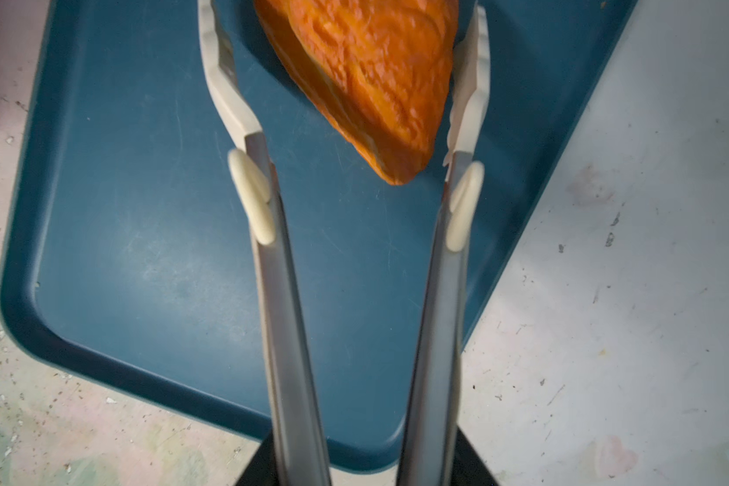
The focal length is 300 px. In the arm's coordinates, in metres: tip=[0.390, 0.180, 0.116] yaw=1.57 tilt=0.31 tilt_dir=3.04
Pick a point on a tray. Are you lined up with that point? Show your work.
Tray: at (129, 287)
Going straight down, the gripper lands at: (351, 306)
Offset right in the picture ≈ -0.138 m
Offset up in the picture ≈ 0.013 m
Picture right, in the arm's axes = (cos(yaw), sin(yaw)) = (cos(1.57), sin(1.57)) = (0.001, 1.000)
Picture up, in the arm's axes = (-sin(yaw), cos(yaw)) = (-1.000, 0.001)
Move = offset right × picture right + offset up × picture up = -0.138 × (0.001, 1.000) + 0.013 × (-1.000, 0.001) = (-0.013, -0.138) m
Goal = tip + move = (0.390, 0.180) + (-0.013, -0.138) = (0.377, 0.042) m
Length of the move = √((-0.013)² + (-0.138)²) = 0.139 m
Lined up (within 0.02 m)? 0.139 ≥ 0.02, so no
